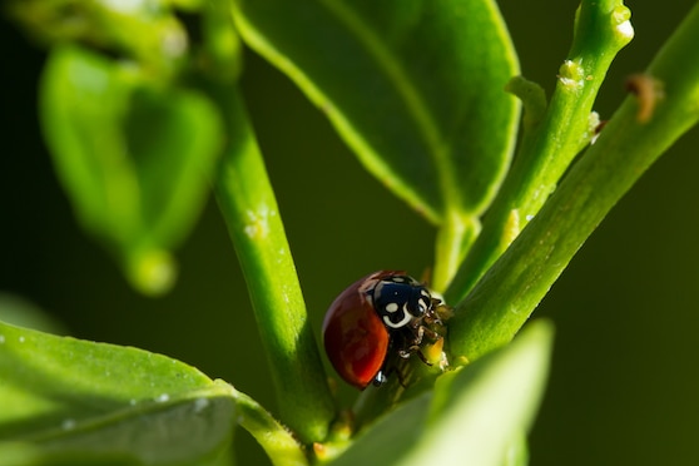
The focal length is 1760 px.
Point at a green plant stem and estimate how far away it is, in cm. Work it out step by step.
Location: (271, 278)
Edges: (221, 88), (313, 441)
Size in the image = sqrt((313 - 221)**2 + (441 - 88)**2) = 365 px
Physical size ~ 1.3 cm
Depth = focal length * physical size / size in the image = 1760 * 1.3 / 365 = 6.3 cm
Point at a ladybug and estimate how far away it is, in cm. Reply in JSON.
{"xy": [381, 326], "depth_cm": 7.8}
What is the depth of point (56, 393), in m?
0.064
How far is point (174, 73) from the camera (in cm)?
5.6
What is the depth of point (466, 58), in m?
0.073
